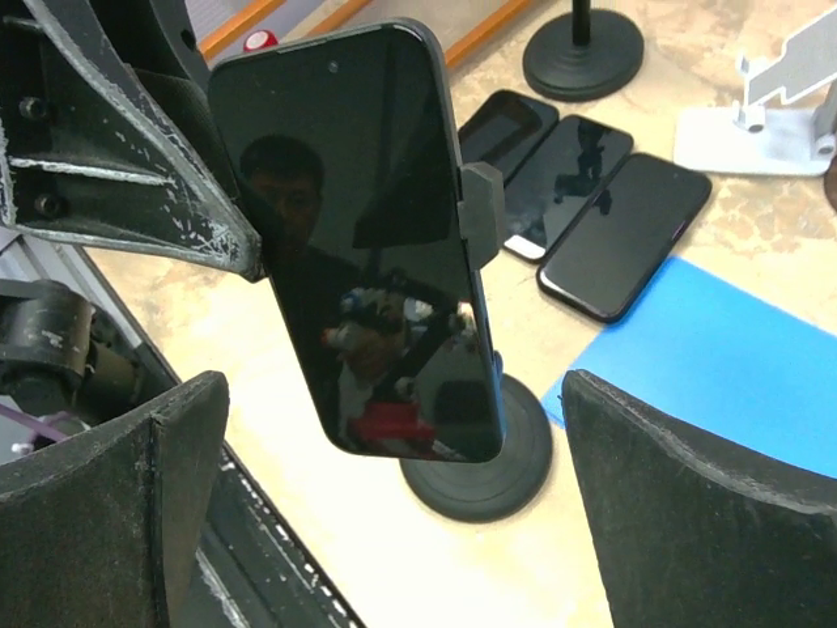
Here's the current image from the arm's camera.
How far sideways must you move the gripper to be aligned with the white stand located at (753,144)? 286mm right.
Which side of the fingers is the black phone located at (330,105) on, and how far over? Around 17mm left.
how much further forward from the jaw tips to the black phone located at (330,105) About 60mm along the axis.
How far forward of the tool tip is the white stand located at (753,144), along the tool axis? Roughly 313mm ahead of the tips.
